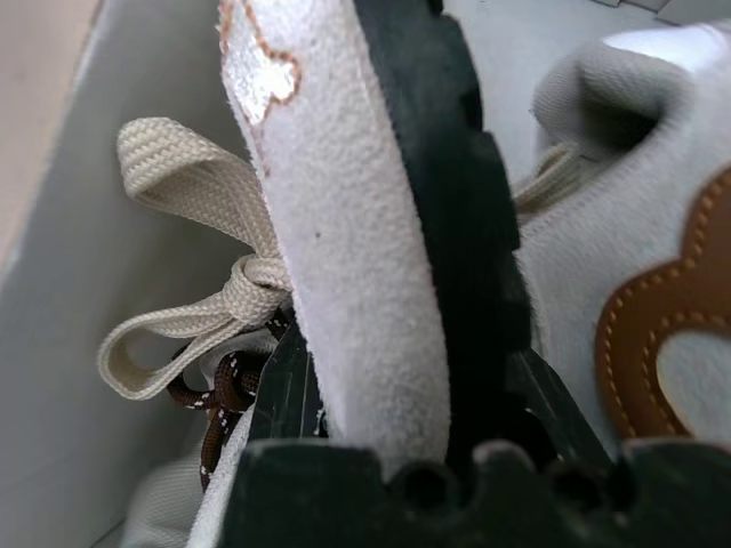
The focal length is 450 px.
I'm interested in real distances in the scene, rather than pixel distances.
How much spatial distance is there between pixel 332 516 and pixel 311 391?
0.82 inches

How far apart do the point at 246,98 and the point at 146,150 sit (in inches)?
1.22

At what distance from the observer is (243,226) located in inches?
3.54

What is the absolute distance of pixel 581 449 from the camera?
64 mm

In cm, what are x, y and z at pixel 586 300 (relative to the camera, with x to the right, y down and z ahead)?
(4.2, 0.5, 8.3)

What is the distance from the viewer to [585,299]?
0.272 feet

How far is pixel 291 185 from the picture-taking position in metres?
0.061

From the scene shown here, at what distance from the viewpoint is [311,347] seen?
0.062m

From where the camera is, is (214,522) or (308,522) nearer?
(308,522)

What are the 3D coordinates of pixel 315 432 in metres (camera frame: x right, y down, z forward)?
(-0.007, 0.023, 0.065)

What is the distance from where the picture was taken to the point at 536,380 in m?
0.071

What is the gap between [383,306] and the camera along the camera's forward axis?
0.058m

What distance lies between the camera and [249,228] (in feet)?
0.288

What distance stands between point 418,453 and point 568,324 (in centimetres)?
4.2

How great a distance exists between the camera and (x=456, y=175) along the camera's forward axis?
0.058m

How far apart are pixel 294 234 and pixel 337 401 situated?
0.077 ft

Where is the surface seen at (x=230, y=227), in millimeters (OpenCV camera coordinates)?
(-27, -9, 92)

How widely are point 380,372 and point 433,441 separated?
0.039ft

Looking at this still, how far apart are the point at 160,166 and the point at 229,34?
0.031m
